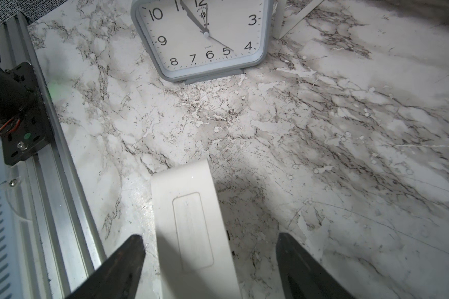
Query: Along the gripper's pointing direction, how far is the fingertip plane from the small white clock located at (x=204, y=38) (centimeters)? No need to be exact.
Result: 19 cm ahead.
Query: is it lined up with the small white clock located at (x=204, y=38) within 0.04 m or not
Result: No
